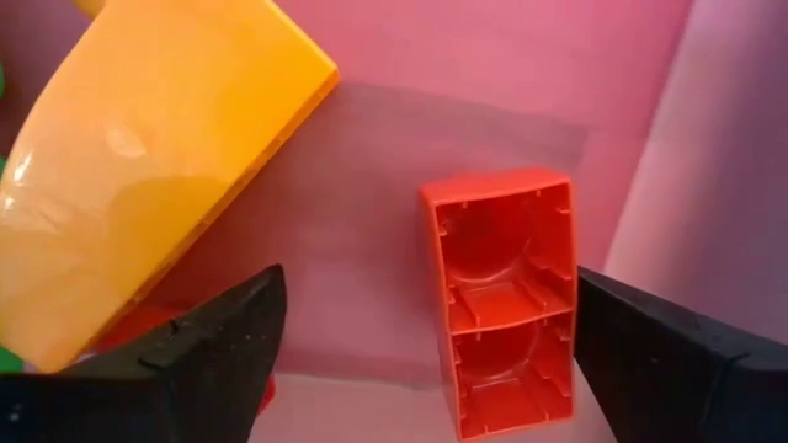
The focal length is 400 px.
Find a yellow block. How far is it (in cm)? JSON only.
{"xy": [190, 81], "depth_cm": 7.7}
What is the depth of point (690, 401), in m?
0.07
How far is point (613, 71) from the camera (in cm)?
12.1
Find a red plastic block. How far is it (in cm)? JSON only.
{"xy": [499, 214], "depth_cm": 10.7}
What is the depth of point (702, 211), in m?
0.13
